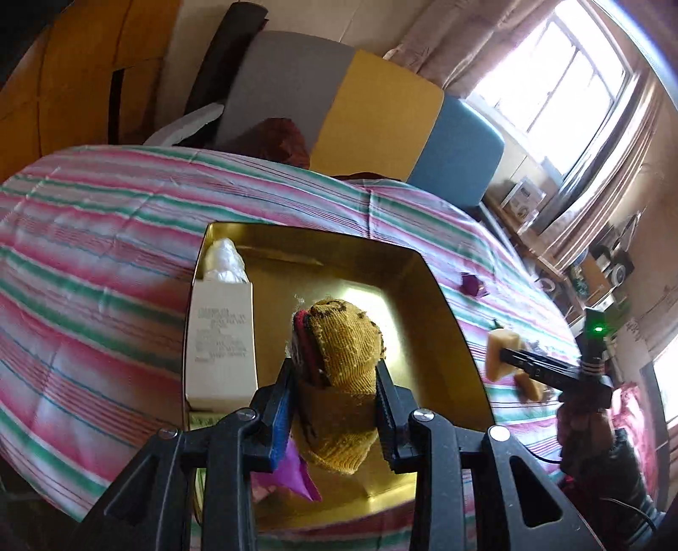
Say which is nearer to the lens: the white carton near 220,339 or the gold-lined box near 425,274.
The white carton.
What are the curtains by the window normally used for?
They are used to block light and give privacy.
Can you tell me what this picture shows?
A black two-fingered gripper holds a yellow knitted item over a gold-coloured box on a striped bed, with another gripper on the right and a bright window behind.
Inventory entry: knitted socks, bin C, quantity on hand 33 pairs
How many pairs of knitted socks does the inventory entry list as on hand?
The entry lists 33 pairs on hand.
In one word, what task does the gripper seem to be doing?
Packing
